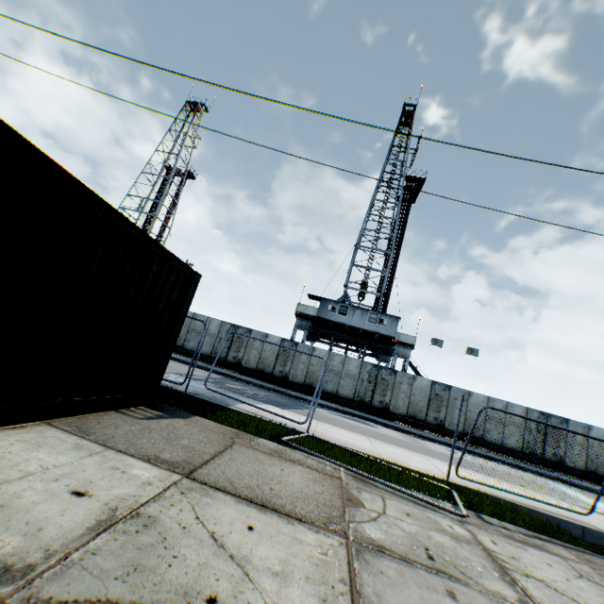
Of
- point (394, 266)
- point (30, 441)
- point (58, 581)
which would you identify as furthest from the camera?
point (394, 266)

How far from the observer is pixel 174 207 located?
45.8m

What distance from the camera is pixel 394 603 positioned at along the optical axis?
2502 mm

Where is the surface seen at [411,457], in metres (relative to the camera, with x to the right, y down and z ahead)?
(3.42, 4.82, 9.38)

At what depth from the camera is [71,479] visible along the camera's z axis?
2879mm

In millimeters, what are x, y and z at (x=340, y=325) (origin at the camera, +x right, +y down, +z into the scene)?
(3390, 2050, 26781)

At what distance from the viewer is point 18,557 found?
1.90m

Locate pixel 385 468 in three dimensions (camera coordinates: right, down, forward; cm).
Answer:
(182, 363, 658)

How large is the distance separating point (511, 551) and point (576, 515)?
237 inches

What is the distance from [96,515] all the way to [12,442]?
1.63m

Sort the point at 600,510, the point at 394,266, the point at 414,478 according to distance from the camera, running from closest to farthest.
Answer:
the point at 414,478 → the point at 600,510 → the point at 394,266

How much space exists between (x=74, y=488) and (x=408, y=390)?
20953 millimetres

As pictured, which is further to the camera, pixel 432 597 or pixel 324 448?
pixel 324 448

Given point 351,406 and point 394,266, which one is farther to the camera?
point 394,266

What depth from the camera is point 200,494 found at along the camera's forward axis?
331cm

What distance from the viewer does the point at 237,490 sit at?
12.1 ft

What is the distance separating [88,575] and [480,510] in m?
6.96

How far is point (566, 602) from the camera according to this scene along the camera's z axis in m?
3.35

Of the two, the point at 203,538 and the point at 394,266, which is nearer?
the point at 203,538

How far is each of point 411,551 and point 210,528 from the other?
2320mm

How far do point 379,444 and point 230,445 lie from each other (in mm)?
6504

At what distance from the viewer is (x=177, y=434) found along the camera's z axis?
505 cm

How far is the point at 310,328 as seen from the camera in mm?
27859
